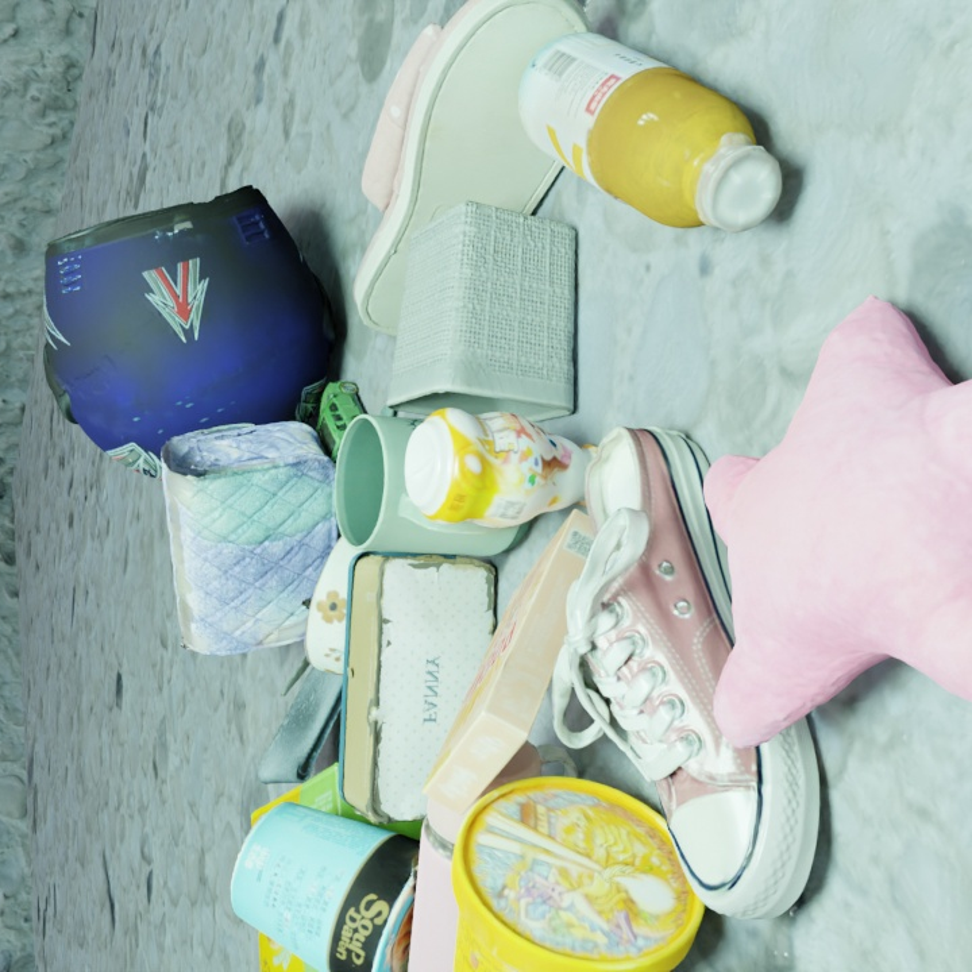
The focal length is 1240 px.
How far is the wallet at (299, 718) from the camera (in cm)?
100.2
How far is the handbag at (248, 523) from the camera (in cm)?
101.5
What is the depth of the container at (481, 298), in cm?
74.0
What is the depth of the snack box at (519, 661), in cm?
65.1
